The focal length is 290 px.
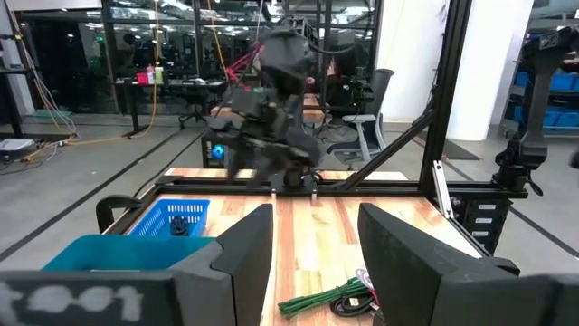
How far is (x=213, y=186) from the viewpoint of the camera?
0.813m

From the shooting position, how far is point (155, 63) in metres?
4.339

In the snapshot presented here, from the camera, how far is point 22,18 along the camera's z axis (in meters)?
4.284

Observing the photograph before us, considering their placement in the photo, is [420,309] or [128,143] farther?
[128,143]

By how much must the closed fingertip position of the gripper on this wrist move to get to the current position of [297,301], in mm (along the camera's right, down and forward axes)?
(-1, 185, 332)

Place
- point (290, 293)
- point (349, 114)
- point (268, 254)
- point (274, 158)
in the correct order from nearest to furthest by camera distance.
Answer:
point (268, 254) < point (274, 158) < point (290, 293) < point (349, 114)

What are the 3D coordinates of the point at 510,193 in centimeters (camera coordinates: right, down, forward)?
(60.9, 7.6, 80.4)

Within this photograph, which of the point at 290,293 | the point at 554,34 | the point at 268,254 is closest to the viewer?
the point at 268,254

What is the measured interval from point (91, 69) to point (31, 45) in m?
0.923

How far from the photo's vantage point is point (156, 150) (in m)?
3.768

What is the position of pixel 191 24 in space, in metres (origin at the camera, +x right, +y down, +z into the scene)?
(-1.445, -2.037, 4.205)

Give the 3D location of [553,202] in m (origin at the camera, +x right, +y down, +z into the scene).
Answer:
(2.490, 0.346, 2.754)

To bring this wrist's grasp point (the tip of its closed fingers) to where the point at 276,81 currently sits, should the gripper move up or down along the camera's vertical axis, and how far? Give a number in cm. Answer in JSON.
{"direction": "up", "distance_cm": 14.3}

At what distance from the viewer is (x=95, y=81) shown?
4652 mm

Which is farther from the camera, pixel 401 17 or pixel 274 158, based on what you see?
pixel 401 17

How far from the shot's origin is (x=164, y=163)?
3.350 meters

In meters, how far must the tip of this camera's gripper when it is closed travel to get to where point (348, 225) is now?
0.580

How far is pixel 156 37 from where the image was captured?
419.0cm

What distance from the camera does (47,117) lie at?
4.583 metres

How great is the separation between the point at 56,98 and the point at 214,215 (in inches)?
216.66

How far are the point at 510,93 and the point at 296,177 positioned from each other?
214.82 inches

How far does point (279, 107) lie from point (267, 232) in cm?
36.1

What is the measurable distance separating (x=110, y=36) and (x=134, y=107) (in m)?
1.041

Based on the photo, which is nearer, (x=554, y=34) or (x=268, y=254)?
(x=268, y=254)

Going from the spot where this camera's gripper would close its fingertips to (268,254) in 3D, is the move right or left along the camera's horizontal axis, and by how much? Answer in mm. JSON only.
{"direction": "left", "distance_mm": 17}

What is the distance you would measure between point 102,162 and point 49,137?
1.410 meters

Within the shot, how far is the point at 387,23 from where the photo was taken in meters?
4.245
